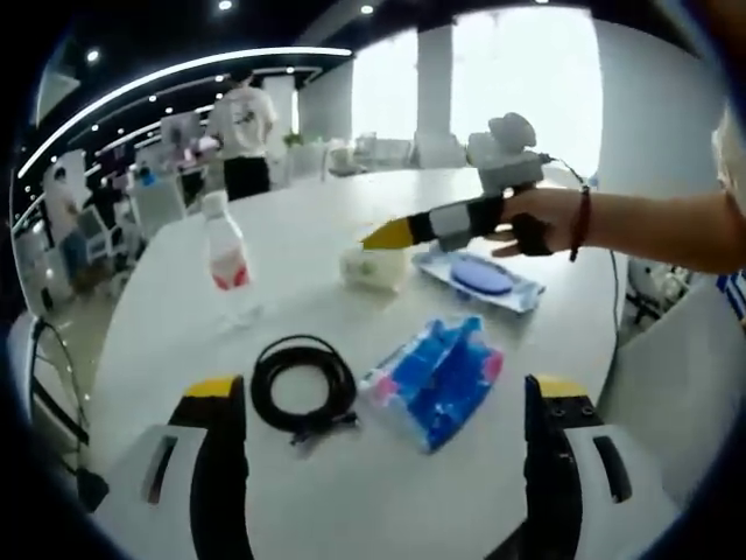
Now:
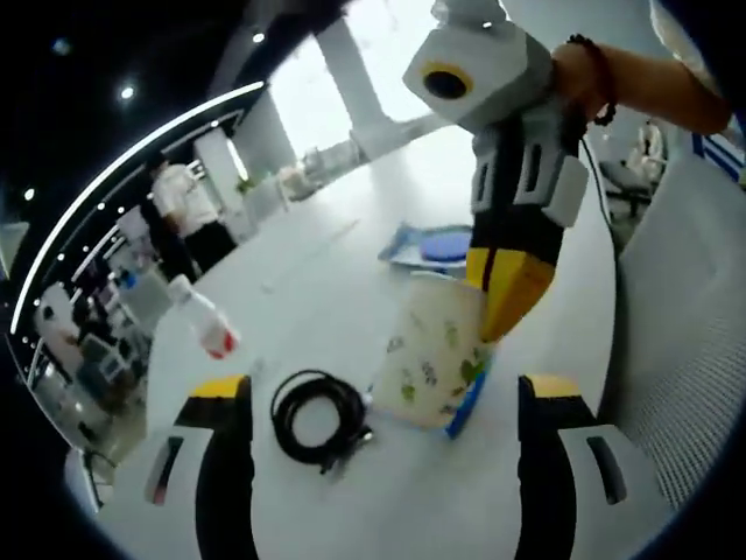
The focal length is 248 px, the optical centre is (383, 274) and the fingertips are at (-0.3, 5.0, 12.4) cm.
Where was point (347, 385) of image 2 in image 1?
[347, 368]
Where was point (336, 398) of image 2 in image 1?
[331, 375]
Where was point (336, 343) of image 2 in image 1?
[345, 322]
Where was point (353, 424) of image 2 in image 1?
[341, 406]
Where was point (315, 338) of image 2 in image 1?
[325, 309]
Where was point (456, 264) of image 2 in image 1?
[484, 296]
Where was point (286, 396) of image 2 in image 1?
[279, 353]
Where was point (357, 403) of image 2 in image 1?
[350, 387]
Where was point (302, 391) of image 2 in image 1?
[298, 355]
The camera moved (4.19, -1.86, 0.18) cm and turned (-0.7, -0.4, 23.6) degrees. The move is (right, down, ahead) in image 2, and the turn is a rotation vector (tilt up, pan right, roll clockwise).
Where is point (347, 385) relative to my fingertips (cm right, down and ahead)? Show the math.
Same point in image 1: (347, 368)
Lens distortion: small
With the camera's turn undone = (347, 368) rotated by (0.7, 0.4, -23.6) degrees = (389, 371)
Shift in x = 389 - 347 = 42 px
Pixels from centre = 389 - 383 = 6 px
Depth = (focal length · move right - pixels from centre · move ahead) / shift = (248 · 4.19 - 6 · 0.18) / 42 = (1039.12 - 1.08) / 42 = 1038.04 / 42 = 24.7 cm
Right of the camera ≈ -3.8 cm
Down from the camera ≈ 12.0 cm
Offset = (right, down, depth) - fingertips = (-3.8, 12.0, 24.7) - (-0.3, 5.0, 12.4) = (-3.5, 7.0, 12.3) cm
If I closed now, would that point be between the fingertips? no
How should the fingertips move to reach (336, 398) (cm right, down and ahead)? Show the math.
Same point in image 1: (331, 375)
Lens distortion: too large to triangulate
Depth ≈ 22.6 cm
Right of the camera ≈ -4.7 cm
Down from the camera ≈ 12.5 cm
Offset = (right, down, depth) - fingertips = (-4.7, 12.5, 22.6) - (-0.3, 5.0, 12.4) = (-4.4, 7.5, 10.2) cm
If I closed now, would that point be between the fingertips? no
